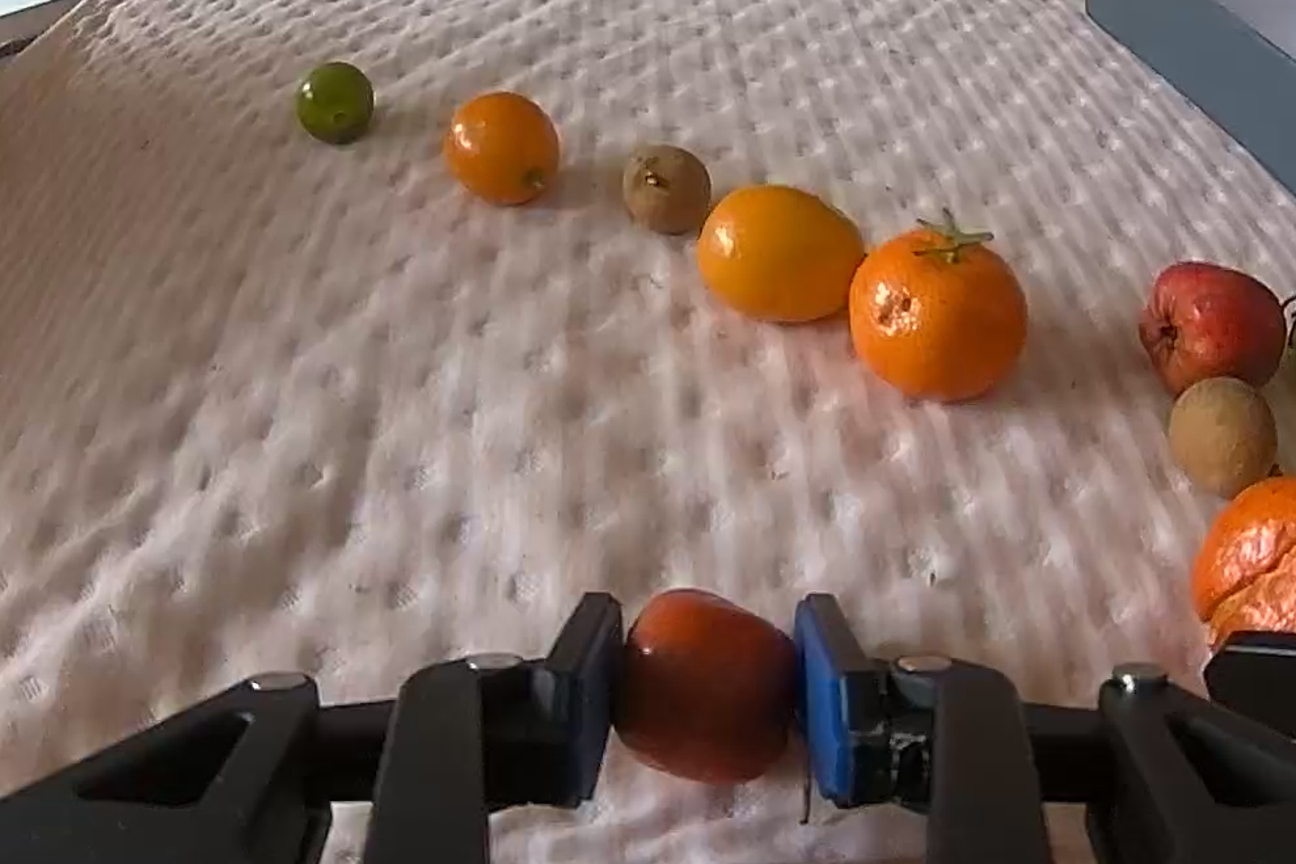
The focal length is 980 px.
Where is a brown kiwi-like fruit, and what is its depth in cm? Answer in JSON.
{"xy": [667, 189], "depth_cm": 25.1}
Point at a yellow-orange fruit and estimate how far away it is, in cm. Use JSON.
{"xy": [781, 251], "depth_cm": 22.1}
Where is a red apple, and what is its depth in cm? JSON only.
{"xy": [1214, 327], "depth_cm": 19.7}
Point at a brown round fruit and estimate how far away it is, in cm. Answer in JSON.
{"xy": [1220, 434], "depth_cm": 18.3}
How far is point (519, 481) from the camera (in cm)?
20.0
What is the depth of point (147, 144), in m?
0.312
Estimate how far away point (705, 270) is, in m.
0.228
